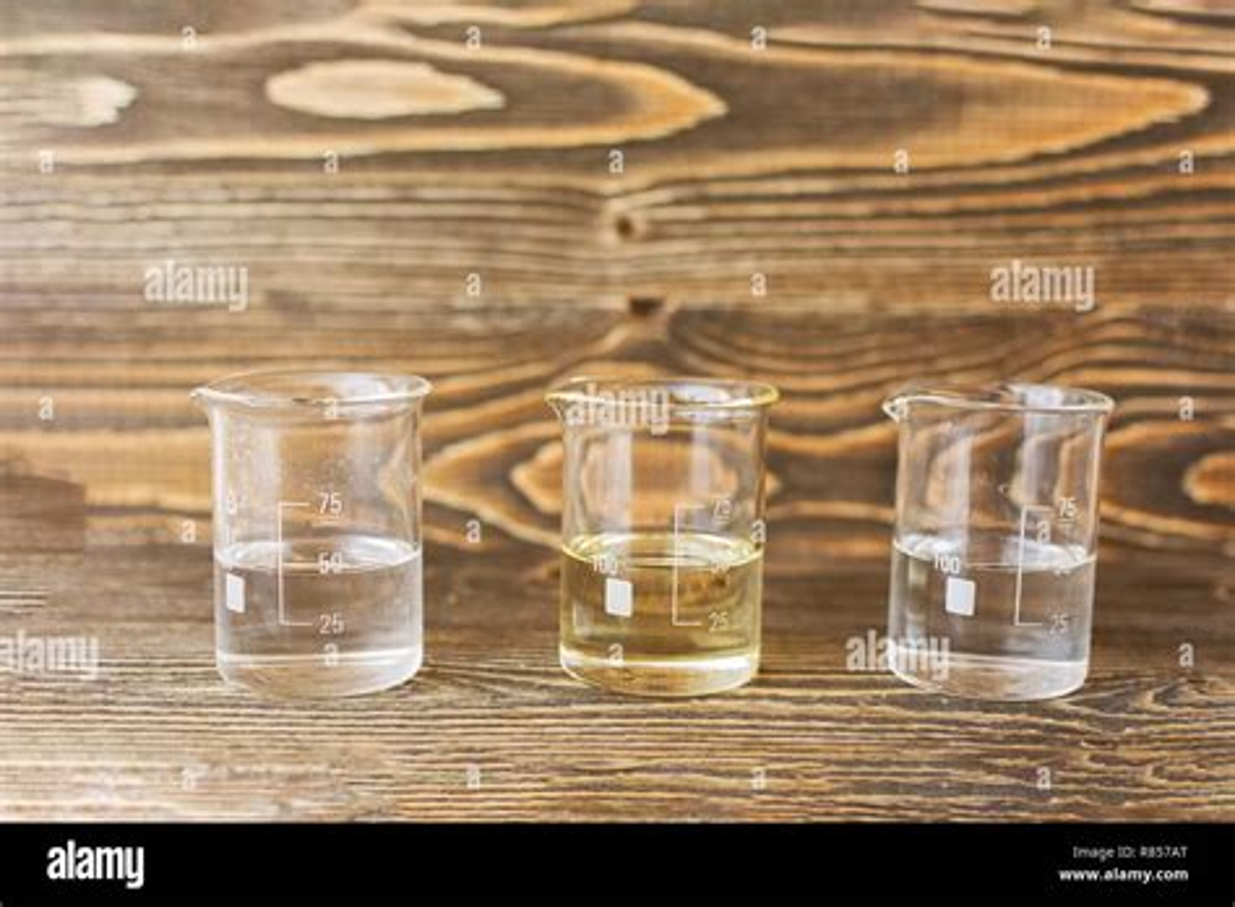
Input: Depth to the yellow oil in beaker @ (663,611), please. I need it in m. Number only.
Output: 0.567
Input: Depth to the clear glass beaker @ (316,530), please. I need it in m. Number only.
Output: 0.576
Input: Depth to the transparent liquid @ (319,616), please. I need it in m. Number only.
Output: 0.565
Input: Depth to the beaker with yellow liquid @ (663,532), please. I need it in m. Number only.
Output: 0.585
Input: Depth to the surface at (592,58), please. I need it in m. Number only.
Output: 0.622
